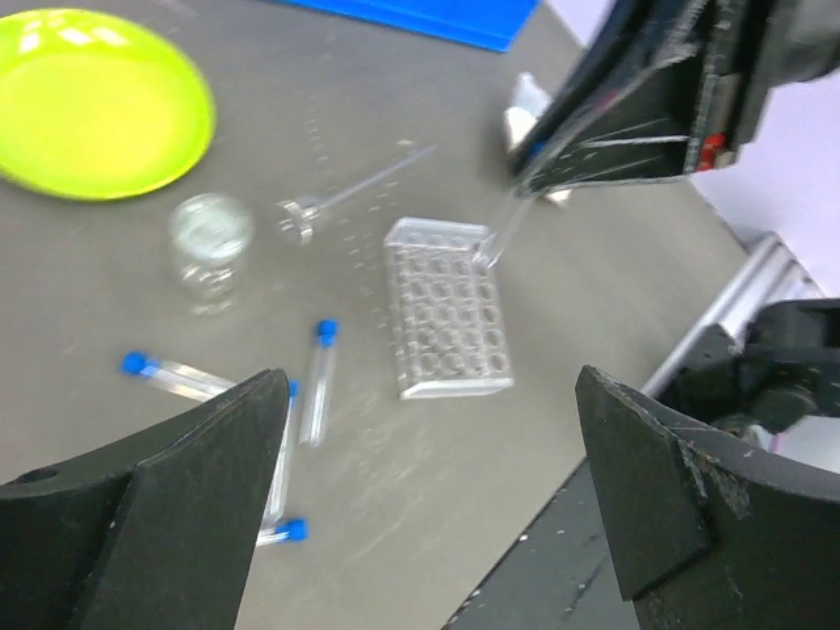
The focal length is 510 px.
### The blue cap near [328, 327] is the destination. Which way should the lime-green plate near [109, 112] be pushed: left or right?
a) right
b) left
a)

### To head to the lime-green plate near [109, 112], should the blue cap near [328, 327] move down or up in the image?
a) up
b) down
a)

